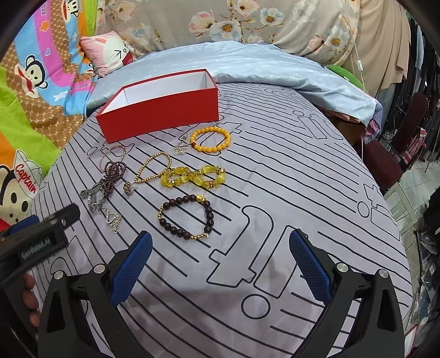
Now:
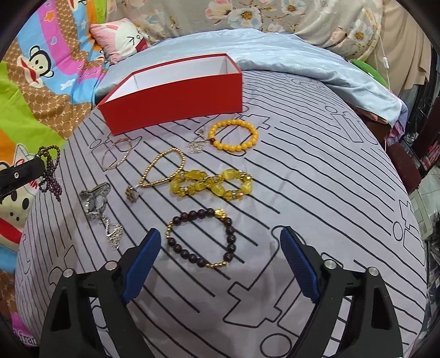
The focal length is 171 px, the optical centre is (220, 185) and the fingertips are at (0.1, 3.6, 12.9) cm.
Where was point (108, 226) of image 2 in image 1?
[108, 215]
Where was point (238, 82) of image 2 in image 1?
[215, 96]
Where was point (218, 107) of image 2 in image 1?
[197, 117]
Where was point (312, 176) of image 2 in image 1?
[276, 168]
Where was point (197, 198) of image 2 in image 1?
[182, 188]
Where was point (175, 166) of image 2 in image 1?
[164, 165]
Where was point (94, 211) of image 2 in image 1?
[95, 203]
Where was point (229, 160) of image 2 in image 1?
[207, 158]
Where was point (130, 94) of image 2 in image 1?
[122, 108]
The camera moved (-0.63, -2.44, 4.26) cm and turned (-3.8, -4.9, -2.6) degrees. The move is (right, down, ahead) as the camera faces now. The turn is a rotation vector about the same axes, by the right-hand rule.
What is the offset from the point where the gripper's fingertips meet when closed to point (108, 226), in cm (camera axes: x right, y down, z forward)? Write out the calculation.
In image 1: (108, 215)
Lens distortion: too large to triangulate
Estimated depth ≈ 15.3 cm
Right of the camera ≈ -12.3 cm
Down from the camera ≈ 4.5 cm
Offset = (right, down, depth) - fingertips = (-12.3, 4.5, 15.3) - (0.1, 3.6, 12.9) = (-12.4, 0.9, 2.4) cm
Between the fingers? no
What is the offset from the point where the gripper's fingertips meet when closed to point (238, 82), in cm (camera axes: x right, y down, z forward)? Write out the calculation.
In image 1: (215, 96)
Lens distortion: too large to triangulate
Estimated depth ≈ 21.0 cm
Right of the camera ≈ 2.5 cm
Down from the camera ≈ -14.5 cm
Offset = (right, down, depth) - fingertips = (2.5, -14.5, 21.0) - (0.1, 3.6, 12.9) = (2.4, -18.1, 8.1) cm
Between the fingers? no
